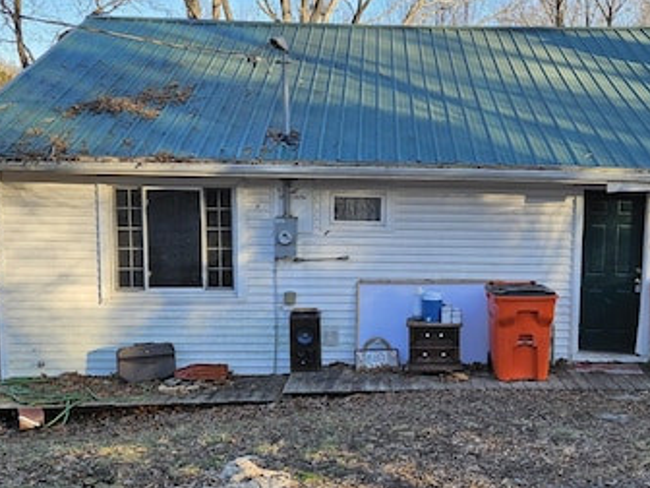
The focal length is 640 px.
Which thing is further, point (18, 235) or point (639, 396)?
point (18, 235)

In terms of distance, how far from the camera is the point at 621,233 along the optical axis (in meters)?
7.19

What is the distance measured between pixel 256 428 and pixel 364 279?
7.27 ft

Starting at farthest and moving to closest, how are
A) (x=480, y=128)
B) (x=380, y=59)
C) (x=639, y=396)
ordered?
(x=380, y=59), (x=480, y=128), (x=639, y=396)

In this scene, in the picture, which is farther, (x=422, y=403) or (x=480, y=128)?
(x=480, y=128)

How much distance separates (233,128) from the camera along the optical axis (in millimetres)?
7582

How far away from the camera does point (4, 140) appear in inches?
288

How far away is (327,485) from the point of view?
14.5ft

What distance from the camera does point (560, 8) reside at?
20.7m

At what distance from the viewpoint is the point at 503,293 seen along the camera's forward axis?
21.9 ft

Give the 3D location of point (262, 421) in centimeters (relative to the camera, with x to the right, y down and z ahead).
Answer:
(-55, 163, 611)

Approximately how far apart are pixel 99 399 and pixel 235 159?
2.76m

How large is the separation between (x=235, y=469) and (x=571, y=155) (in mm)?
4732

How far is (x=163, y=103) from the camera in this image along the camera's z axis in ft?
26.8

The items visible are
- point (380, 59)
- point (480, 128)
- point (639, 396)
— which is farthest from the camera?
point (380, 59)

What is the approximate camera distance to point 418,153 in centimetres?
701

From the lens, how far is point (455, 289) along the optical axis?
727 centimetres

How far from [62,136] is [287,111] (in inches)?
94.1

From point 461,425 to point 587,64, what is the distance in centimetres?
600

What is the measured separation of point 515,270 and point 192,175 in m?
3.73

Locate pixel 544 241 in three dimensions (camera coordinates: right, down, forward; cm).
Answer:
(255, -3, 717)

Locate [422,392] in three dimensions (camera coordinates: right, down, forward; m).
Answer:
(1.04, 1.56, 6.71)

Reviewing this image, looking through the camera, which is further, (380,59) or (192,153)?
(380,59)
